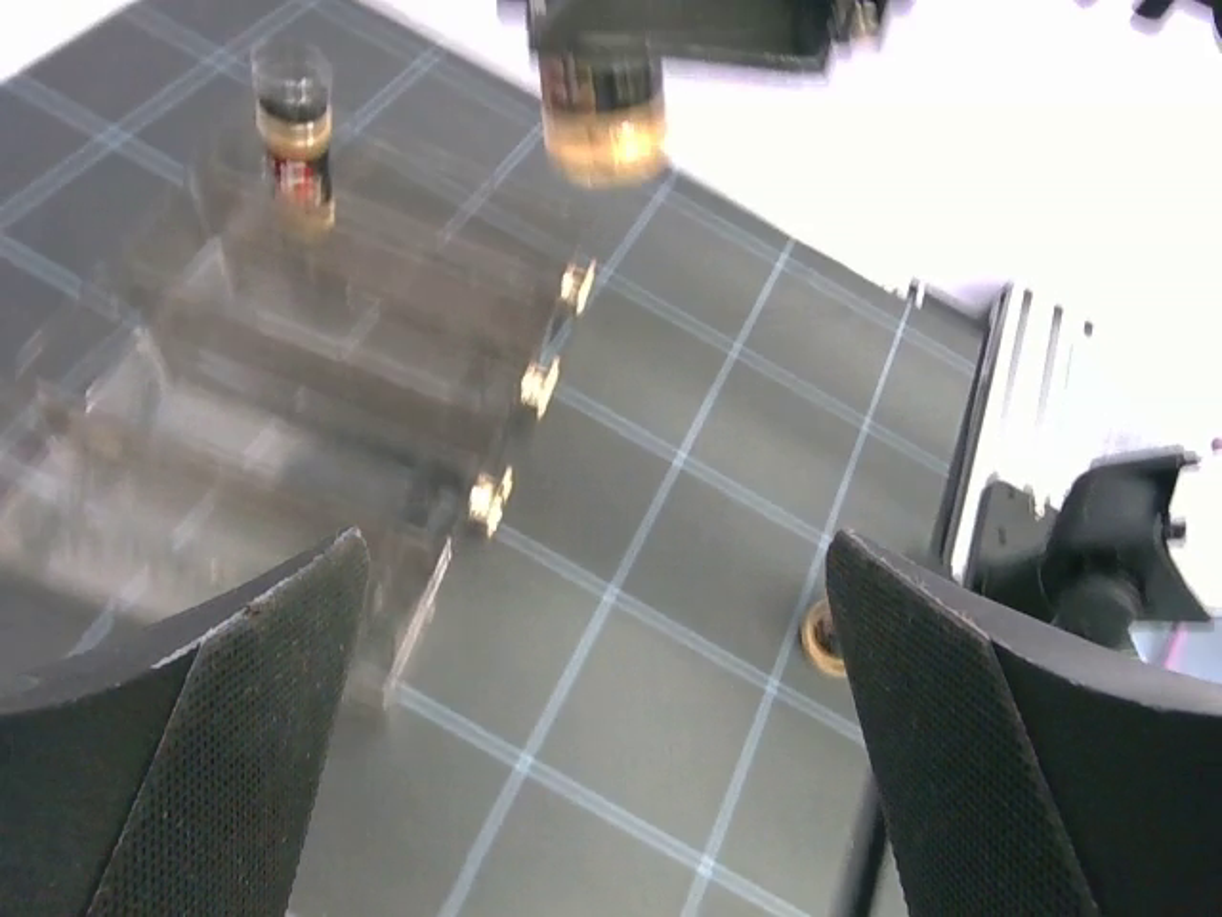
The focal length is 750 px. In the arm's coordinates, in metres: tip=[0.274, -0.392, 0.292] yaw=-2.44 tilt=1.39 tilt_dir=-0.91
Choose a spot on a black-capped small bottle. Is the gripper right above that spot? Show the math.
Black-capped small bottle: pixel (291, 75)
Spot straight below the gripper: (488, 751)
Offset right in the image ≈ -0.141 m
Offset up in the image ≈ 0.332 m
Image right, in the arm's axes = (cos(yaw), sin(yaw)) = (cos(-2.44), sin(-2.44)) = (-0.764, -0.645)
Image up, in the arm's axes = (-sin(yaw), cos(yaw)) = (0.645, -0.764)
Move = offset right × image right + offset up × image up = -0.141 × (-0.764, -0.645) + 0.332 × (0.645, -0.764) = (0.322, -0.163) m
New position = tip + move = (0.274, -0.392) + (0.322, -0.163) = (0.596, -0.555) m
Length of the move = √(0.322² + (-0.163)²) = 0.361 m
Lined up (within 0.02 m)? 0.361 ≥ 0.02, so no
